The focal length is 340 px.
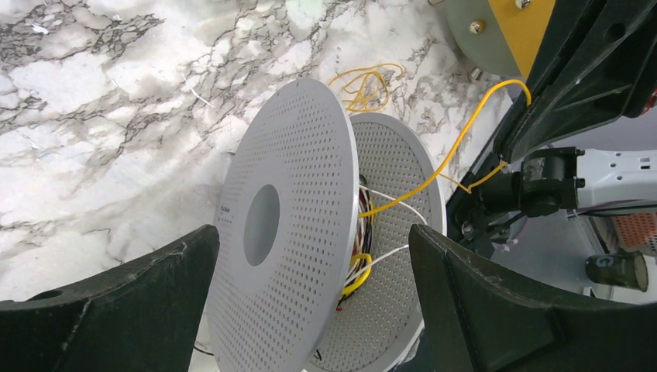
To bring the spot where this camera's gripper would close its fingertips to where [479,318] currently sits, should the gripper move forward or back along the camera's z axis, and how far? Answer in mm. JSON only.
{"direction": "back", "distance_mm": 66}

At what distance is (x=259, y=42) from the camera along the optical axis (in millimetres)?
362

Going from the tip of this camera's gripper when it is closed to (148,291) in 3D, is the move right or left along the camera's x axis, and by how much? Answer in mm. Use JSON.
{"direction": "left", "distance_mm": 42}

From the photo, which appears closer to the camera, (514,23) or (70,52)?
(70,52)

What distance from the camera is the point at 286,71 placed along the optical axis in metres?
0.377

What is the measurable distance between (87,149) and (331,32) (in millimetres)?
305

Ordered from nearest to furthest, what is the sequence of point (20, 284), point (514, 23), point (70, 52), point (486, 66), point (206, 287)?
1. point (206, 287)
2. point (20, 284)
3. point (70, 52)
4. point (514, 23)
5. point (486, 66)

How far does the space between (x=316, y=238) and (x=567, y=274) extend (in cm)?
78.3

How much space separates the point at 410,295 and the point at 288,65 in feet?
0.963

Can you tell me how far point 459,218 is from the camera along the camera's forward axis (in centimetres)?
51.7

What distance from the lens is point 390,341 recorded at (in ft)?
0.618

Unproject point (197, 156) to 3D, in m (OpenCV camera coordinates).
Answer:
(-0.122, -0.030, 0.305)

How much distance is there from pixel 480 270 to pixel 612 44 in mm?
162

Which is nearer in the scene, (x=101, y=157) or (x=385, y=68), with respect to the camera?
(x=101, y=157)

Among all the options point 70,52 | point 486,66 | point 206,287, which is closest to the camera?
point 206,287

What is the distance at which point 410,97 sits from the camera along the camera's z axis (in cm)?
50.0

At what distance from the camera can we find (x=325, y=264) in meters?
0.151

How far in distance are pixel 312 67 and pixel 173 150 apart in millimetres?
193

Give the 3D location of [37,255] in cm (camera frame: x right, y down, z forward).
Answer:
(-20.5, 4.6, 23.1)

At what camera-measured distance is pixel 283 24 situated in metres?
0.384

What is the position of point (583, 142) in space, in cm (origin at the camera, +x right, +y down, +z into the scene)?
(54.2, -10.3, 71.5)

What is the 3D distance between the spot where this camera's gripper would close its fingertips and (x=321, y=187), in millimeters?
27

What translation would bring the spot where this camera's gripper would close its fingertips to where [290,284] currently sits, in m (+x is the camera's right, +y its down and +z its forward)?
(-0.014, 0.030, 0.022)

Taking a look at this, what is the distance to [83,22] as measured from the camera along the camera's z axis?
10.55 inches

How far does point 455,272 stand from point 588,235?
955 mm

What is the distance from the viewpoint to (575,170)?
1.435ft

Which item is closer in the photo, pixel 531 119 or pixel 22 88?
pixel 531 119
